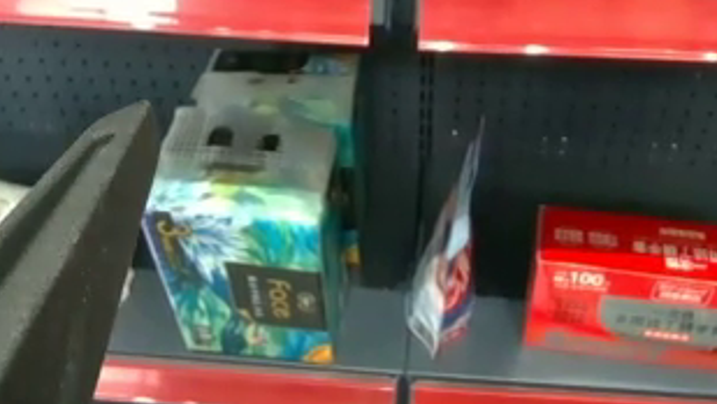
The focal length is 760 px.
is the red box seen at (664, 298) closer than 0.33 m to the camera
nope
When you look at this photo, can you tell me which of the two, the surface at (488, 391) or the surface at (40, 12), is positioned farther away from the camera that took it?
The surface at (488, 391), by depth.
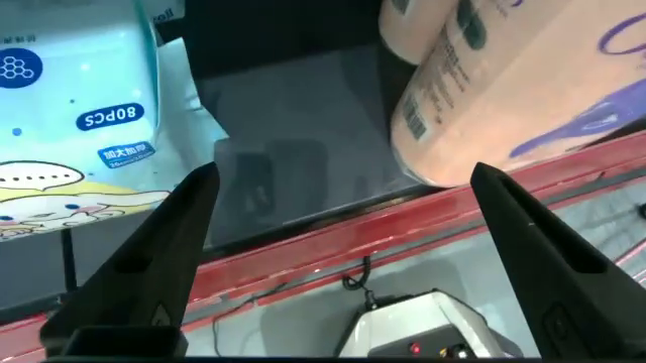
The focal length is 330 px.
is the blue wipes pack seen at (70, 120) closer than 0.3 m to the camera
yep
When you look at this photo, can you tell me which of the two, the surface at (195, 143) or the surface at (441, 257), is positioned farther away from the camera that took it?
The surface at (441, 257), by depth.
